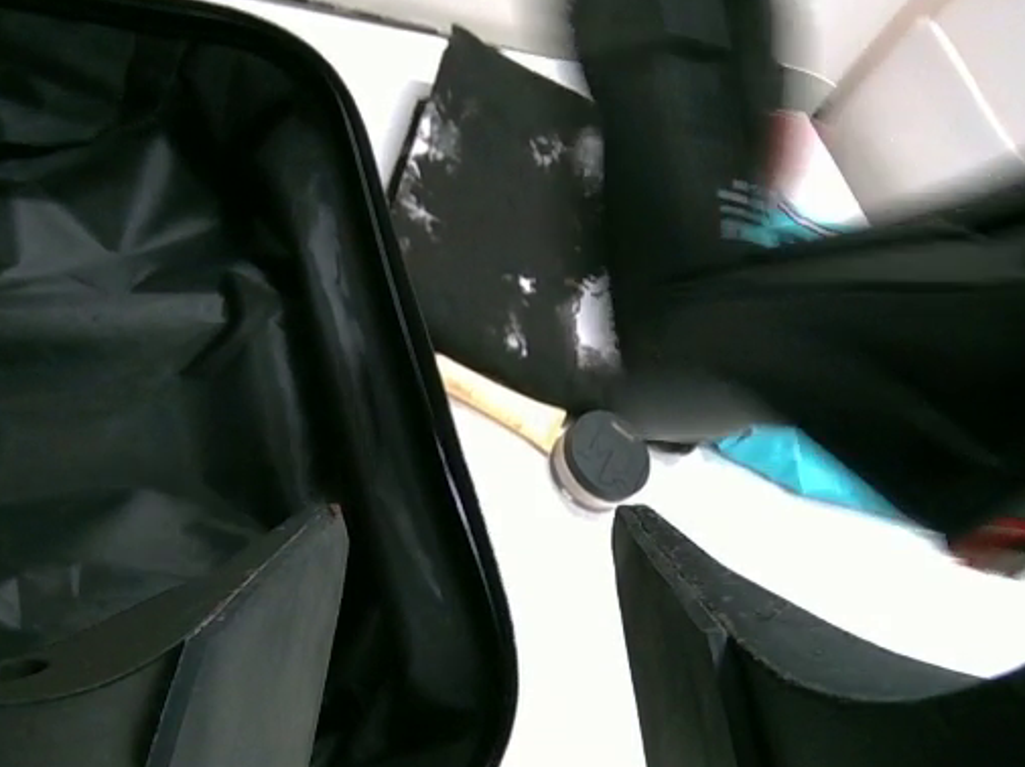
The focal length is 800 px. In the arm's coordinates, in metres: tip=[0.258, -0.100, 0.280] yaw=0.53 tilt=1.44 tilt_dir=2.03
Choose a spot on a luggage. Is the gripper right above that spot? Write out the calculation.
Luggage: at (169, 536)
Spot straight below the gripper: (238, 733)
Error right in the picture ≈ -0.045 m
Error up in the picture ≈ 0.081 m
Picture right, in the arm's axes = (cos(yaw), sin(yaw)) = (cos(0.53), sin(0.53)) = (0.863, 0.506)
Picture up, in the arm's axes = (-sin(yaw), cos(yaw)) = (-0.506, 0.863)
Move = error right × picture right + error up × picture up = -0.045 × (0.863, 0.506) + 0.081 × (-0.506, 0.863) = (-0.080, 0.047) m
Goal = tip + move = (0.258, -0.100) + (-0.080, 0.047) = (0.178, -0.053) m
Length of the move = √((-0.080)² + 0.047²) = 0.093 m
Lined up (within 0.02 m)? 0.093 ≥ 0.02, so no
